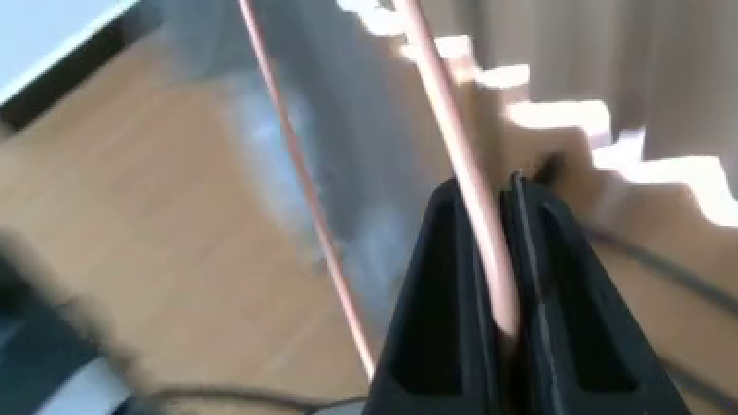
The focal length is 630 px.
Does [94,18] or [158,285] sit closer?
[158,285]

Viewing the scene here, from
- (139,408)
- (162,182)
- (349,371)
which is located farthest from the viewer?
(162,182)

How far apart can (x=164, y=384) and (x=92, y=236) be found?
16.76 inches

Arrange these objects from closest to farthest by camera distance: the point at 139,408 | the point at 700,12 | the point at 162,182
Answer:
1. the point at 139,408
2. the point at 700,12
3. the point at 162,182

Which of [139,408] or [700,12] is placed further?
[700,12]

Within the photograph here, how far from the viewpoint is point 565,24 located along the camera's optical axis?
40.73 inches

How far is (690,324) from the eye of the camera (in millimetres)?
989

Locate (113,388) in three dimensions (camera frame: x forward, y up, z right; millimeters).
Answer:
(495, -136, -188)

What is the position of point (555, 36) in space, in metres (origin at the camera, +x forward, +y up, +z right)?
(1.069, 0.295, 0.321)

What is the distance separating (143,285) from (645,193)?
3.400ft

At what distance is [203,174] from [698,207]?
3.431ft

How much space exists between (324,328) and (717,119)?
2.595ft

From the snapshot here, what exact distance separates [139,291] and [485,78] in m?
0.853

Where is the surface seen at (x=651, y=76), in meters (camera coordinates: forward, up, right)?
(1.002, 0.215, 0.464)

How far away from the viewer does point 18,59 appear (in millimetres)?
1754

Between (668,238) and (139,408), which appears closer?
(139,408)

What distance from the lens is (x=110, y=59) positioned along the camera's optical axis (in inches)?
70.88

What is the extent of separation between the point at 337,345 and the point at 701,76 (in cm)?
77.9

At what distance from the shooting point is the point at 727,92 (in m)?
0.940

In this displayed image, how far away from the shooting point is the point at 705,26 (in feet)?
2.843

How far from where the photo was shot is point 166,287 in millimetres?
1378

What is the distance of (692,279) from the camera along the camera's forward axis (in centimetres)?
102.5

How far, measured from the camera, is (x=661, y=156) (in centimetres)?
115.0
